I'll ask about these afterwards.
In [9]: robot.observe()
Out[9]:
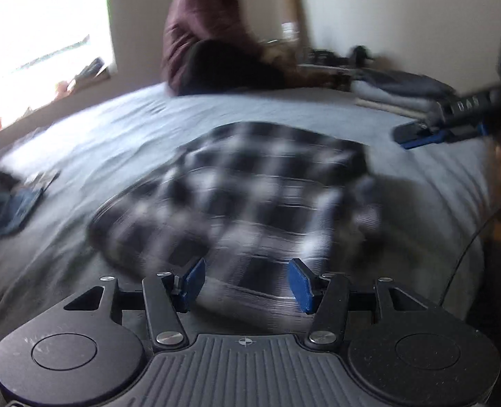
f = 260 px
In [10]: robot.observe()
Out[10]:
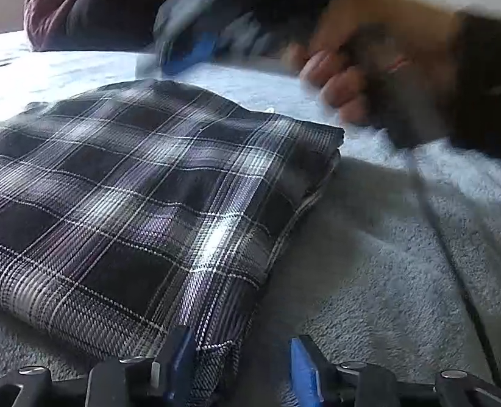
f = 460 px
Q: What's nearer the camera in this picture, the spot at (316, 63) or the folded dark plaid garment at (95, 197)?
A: folded dark plaid garment at (95, 197)
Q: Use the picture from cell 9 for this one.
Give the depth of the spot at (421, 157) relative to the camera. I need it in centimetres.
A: 34.2
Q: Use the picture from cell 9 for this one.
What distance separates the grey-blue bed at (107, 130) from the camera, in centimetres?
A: 69.0
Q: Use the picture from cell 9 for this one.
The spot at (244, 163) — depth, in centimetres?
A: 29.3
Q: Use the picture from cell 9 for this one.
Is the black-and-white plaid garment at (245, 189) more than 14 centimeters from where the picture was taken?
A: yes
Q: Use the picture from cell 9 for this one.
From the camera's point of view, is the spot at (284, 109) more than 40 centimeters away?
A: yes
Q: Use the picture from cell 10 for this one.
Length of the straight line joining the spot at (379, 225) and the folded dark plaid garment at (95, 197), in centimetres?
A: 15.6
